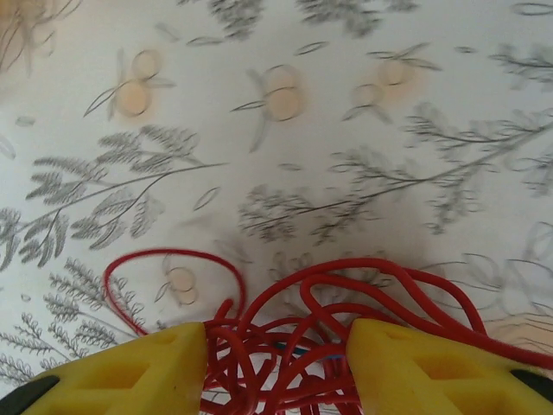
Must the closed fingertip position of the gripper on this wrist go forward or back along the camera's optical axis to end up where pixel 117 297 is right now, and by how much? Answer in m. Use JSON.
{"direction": "forward", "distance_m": 0.027}

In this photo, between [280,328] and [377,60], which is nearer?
[377,60]

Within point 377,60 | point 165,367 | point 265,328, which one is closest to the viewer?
point 165,367

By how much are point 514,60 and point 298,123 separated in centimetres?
5.5

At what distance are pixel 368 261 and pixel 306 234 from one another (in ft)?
0.064

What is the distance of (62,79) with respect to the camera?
108 millimetres

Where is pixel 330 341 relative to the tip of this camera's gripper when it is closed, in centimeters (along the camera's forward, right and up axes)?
(1.2, 1.5, -0.7)

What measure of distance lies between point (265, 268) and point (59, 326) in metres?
0.088

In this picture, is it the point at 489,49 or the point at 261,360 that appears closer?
the point at 489,49

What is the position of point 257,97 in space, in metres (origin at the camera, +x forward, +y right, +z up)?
(0.096, -0.006, 0.031)

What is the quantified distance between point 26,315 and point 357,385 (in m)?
0.128

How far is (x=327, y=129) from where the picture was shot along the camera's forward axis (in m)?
0.094

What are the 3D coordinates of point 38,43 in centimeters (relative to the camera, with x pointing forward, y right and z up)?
(10.7, -7.7, 5.3)

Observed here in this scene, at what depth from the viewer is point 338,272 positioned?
0.101m

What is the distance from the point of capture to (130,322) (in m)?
0.121

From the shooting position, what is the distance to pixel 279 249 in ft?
0.340

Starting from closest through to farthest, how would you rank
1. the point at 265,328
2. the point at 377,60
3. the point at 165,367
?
the point at 165,367, the point at 377,60, the point at 265,328

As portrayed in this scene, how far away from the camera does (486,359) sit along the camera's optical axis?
0.067m

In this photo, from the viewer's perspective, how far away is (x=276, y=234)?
0.103m

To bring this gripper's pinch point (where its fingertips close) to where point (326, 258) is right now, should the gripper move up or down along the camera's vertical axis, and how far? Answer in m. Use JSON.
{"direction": "up", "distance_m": 0.020}

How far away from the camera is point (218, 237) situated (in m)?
0.107

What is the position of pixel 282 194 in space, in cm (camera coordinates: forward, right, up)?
(10.0, 0.1, 0.4)

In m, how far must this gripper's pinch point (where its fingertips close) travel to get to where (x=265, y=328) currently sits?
0.016

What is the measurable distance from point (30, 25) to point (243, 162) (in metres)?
0.082

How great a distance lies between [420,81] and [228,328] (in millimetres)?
92

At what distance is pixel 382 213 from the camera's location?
0.095m
